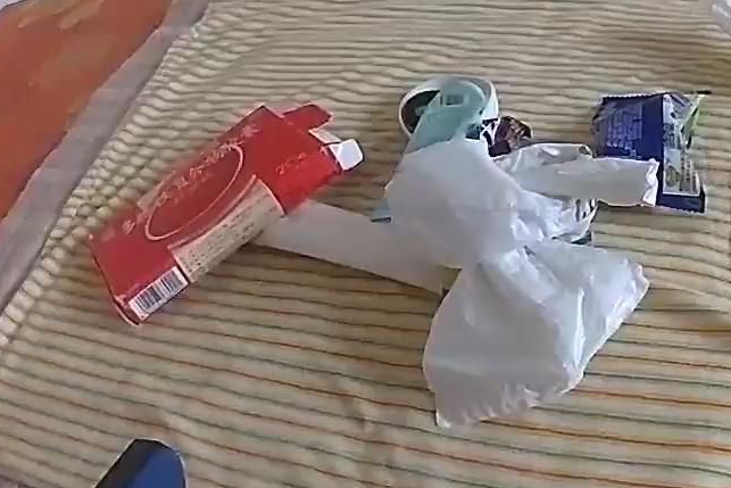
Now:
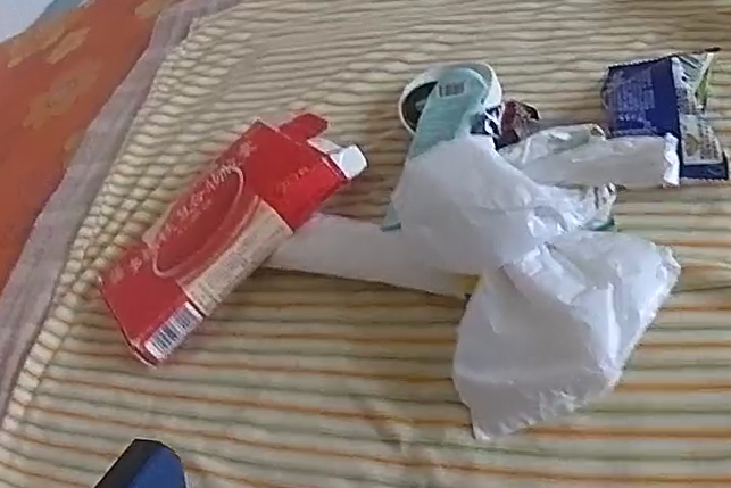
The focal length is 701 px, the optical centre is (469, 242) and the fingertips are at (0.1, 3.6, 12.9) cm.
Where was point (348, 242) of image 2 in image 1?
[337, 229]
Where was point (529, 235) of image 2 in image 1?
[511, 236]
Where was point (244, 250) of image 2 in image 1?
[236, 224]
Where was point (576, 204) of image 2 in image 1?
[559, 213]
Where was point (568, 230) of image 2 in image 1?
[549, 237]
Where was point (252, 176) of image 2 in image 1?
[252, 157]
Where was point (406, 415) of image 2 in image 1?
[374, 396]
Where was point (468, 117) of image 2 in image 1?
[465, 126]
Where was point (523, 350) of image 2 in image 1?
[492, 344]
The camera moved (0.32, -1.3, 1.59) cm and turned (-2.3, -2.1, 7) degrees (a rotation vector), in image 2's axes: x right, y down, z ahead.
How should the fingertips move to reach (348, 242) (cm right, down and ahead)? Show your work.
Match in image 1: (337, 229)
Lens distortion: small
Corrected for the turn = (337, 229) rotated by (2.3, 2.1, -7) degrees = (361, 216)
Disparity in y = 216 − 242 = -26 px
Pixels from centre = 216 − 242 = -26 px
Depth = (focal length × move down − pixels from centre × move ahead) / disparity = (701 × (-1.3) − (-26) × 1.59) / (-26) = (-911.3 − (-41.34)) / (-26) = -869.96 / (-26) = 33.5 cm
Right of the camera = (x − centre x) × depth / focal length = (348 − 469) × 33.5 / 701 = -5.8 cm
Down from the camera = (y − centre y) × depth / focal length = (242 − 242) × 33.5 / 701 = 0.0 cm
Offset = (right, down, depth) − fingertips = (-5.8, 0.0, 33.5) − (0.1, 3.6, 12.9) = (-5.9, -3.6, 20.6) cm
Between the fingers? no
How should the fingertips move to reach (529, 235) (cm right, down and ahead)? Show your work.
Match in image 1: (511, 236)
Lens distortion: small
Corrected for the turn = (511, 236) rotated by (2.3, 2.1, -7) degrees = (534, 201)
Disparity in y = 201 − 235 = -34 px
Pixels from centre = 201 − 242 = -41 px
Depth = (focal length × move down − pixels from centre × move ahead) / disparity = (701 × (-1.3) − (-41) × 1.59) / (-34) = (-911.3 − (-65.19)) / (-34) = -846.11 / (-34) = 24.9 cm
Right of the camera = (x − centre x) × depth / focal length = (529 − 469) × 24.9 / 701 = 2.1 cm
Down from the camera = (y − centre y) × depth / focal length = (235 − 242) × 24.9 / 701 = -0.2 cm
Offset = (right, down, depth) − fingertips = (2.1, -0.2, 24.9) − (0.1, 3.6, 12.9) = (2.0, -3.8, 12.0) cm
Between the fingers? no
